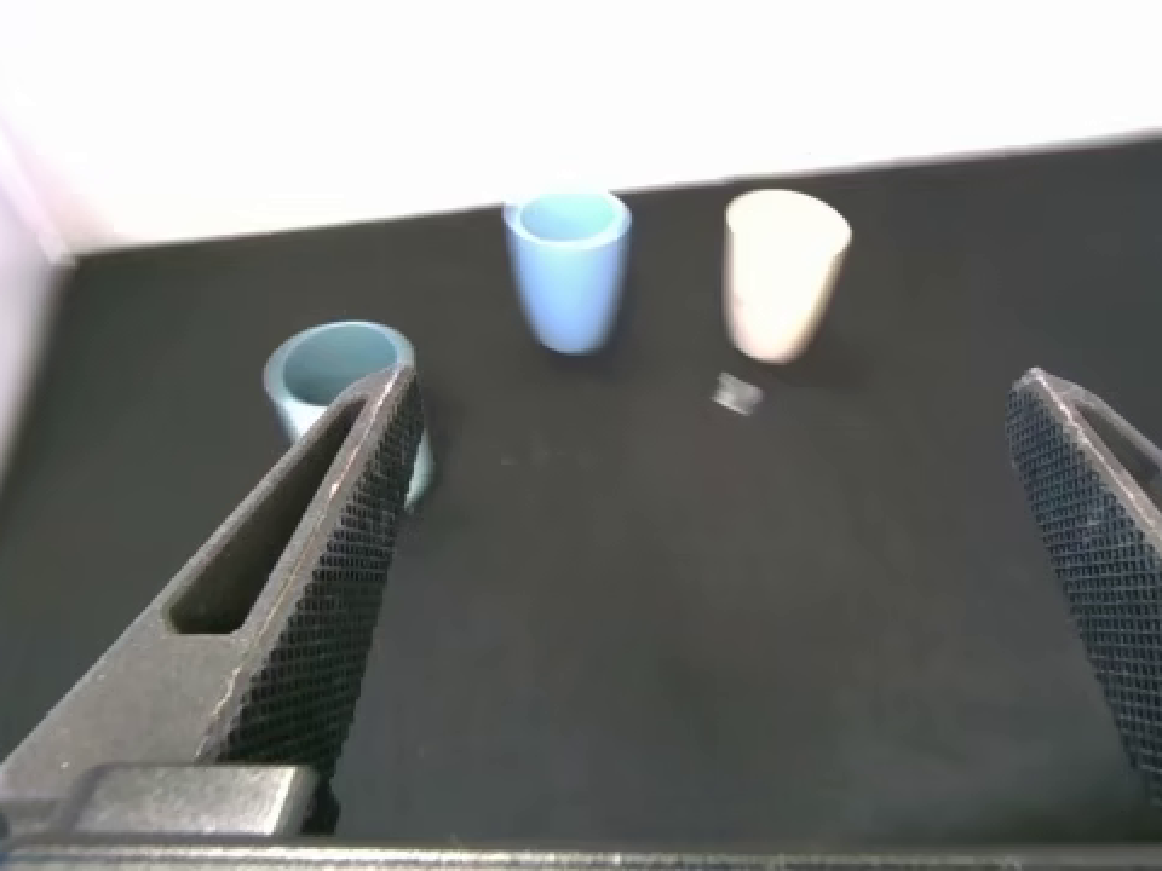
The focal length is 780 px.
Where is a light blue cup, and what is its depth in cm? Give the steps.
Location: (584, 252)
Endpoints: (567, 192), (567, 352)
Apparent size = 352 − 192 = 160 px
Real size ≈ 11.2 cm
Distance = focal length × real size ÷ apparent size = 780 × 11.2 ÷ 160 = 54.6 cm
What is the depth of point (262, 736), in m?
0.07
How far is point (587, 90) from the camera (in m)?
0.67
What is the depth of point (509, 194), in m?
0.71
